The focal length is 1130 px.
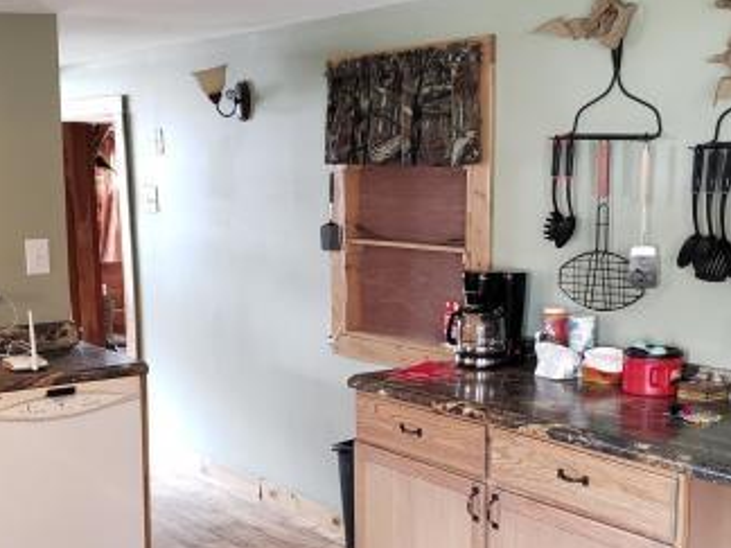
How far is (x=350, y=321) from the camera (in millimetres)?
4373

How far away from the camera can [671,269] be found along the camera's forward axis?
3175 millimetres

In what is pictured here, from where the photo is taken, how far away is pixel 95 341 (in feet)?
21.1

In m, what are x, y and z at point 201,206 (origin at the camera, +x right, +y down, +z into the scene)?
(-0.75, -0.31, 5.17)

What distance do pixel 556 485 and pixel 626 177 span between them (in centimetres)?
99

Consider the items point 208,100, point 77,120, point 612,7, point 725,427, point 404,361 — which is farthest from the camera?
point 77,120

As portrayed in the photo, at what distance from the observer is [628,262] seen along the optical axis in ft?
10.8

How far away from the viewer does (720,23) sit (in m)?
3.01

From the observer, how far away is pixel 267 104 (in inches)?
184

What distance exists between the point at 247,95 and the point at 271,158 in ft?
0.97

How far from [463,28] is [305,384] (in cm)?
162

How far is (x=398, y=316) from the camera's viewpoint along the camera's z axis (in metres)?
4.25

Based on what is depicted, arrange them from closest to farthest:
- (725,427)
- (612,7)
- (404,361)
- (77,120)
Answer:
(725,427) < (612,7) < (404,361) < (77,120)

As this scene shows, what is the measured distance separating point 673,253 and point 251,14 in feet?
6.19

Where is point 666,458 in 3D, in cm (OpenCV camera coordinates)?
(66, 41, 248)

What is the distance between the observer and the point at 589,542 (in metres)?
2.68

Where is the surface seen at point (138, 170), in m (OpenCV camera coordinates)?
(-1.13, -0.52, 5.66)

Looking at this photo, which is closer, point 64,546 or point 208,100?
point 64,546

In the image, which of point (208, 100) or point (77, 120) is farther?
point (77, 120)

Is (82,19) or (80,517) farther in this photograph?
(82,19)

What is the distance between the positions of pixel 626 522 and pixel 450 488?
0.60 metres

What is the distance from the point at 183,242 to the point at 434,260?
169 centimetres

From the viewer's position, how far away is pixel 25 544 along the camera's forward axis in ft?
11.5
